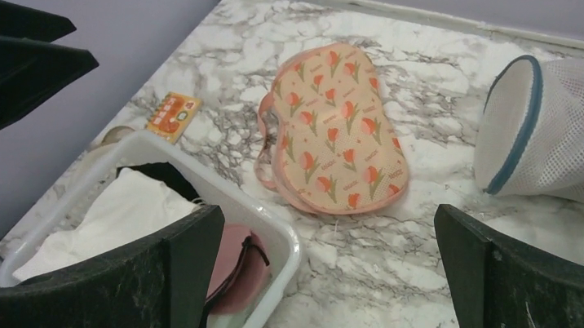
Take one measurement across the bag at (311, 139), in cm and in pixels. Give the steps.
Actual span ≈ 21.0 cm
Edges: (259, 157), (384, 115)
Span in the image = √((384 − 259)² + (157 − 115)²) = 132 px
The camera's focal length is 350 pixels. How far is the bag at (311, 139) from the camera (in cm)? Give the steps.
Distance = focal length × actual span ÷ span in the image = 350 × 21.0 ÷ 132 = 55.7 cm
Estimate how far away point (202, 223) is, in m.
0.126
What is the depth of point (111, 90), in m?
0.724
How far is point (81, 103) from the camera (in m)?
0.684
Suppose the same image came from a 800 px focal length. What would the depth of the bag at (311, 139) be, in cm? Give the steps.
Distance = focal length × actual span ÷ span in the image = 800 × 21.0 ÷ 132 = 127.3 cm
